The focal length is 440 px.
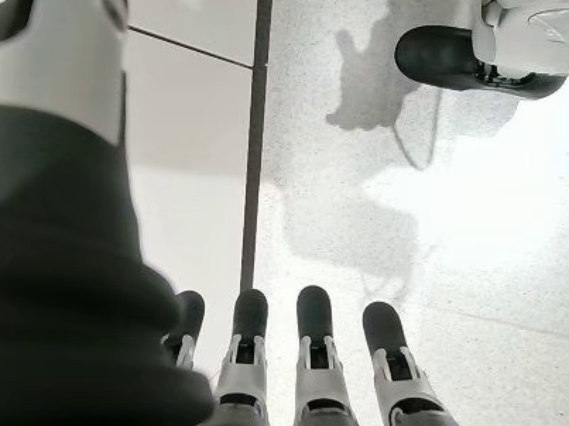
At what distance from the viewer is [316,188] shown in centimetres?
64.1

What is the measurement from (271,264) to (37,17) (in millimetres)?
630

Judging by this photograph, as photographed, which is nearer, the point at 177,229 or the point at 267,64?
the point at 177,229

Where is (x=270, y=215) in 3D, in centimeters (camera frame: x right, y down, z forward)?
(-2.2, 0.3, 67.0)

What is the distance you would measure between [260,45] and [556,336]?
533 mm

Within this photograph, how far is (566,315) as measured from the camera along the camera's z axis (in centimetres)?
58.4

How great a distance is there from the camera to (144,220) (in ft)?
1.304

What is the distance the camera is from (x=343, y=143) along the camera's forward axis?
2.023ft

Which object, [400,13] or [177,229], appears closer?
[177,229]

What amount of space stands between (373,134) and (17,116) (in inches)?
22.56

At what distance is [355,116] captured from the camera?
60.6cm

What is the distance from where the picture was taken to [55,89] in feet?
0.212

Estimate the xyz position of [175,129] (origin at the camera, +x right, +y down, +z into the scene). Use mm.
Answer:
(-104, -80, 420)

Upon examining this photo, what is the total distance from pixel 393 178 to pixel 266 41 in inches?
9.99

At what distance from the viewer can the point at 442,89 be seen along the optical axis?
1.869ft

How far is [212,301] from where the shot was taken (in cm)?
54.5

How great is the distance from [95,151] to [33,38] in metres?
0.018

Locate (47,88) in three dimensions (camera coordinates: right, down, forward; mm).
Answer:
(-34, -18, 64)

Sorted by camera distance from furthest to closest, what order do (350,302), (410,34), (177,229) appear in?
(350,302)
(410,34)
(177,229)

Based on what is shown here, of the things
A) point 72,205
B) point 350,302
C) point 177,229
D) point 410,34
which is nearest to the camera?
point 72,205

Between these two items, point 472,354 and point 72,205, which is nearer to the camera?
point 72,205

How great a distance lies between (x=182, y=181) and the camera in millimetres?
443
